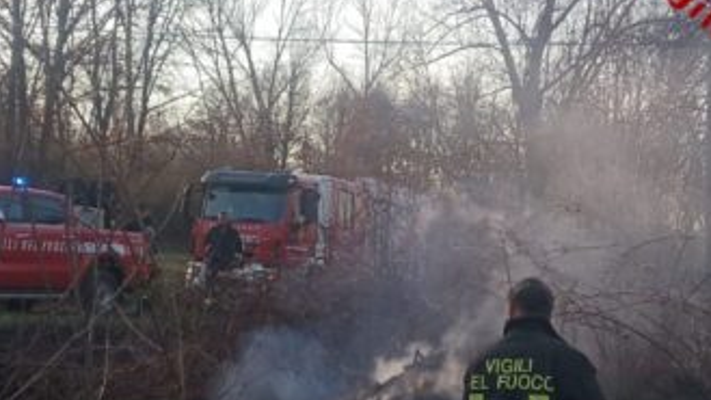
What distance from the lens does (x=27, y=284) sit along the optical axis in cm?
1370

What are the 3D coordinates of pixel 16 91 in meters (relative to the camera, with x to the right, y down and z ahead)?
(-2.00, -0.64, 6.94)

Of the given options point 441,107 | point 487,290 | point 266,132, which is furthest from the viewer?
point 441,107

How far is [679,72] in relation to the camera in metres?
16.1

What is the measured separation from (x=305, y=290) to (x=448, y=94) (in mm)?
11511

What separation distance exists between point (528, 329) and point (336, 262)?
5710 mm

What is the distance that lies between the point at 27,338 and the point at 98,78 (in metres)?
3.83

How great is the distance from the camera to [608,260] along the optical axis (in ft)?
32.3

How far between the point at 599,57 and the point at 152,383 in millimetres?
13640

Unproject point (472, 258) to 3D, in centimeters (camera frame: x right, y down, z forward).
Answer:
(101, 51, 1029)

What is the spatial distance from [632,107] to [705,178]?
1283 mm

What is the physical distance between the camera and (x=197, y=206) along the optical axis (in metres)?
17.7

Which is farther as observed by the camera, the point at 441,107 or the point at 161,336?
the point at 441,107

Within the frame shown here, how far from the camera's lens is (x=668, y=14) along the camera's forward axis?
21.1 metres

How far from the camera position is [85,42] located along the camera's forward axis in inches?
273

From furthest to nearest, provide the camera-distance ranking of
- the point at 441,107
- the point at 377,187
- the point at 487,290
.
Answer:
the point at 441,107
the point at 377,187
the point at 487,290

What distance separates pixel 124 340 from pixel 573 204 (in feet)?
14.8

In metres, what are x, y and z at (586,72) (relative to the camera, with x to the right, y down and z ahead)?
(3.87, -2.12, 20.27)

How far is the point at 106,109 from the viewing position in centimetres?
594

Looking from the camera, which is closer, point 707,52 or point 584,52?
point 707,52

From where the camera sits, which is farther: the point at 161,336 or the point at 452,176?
the point at 452,176

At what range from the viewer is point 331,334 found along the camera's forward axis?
1037 cm

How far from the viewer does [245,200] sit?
57.2 ft
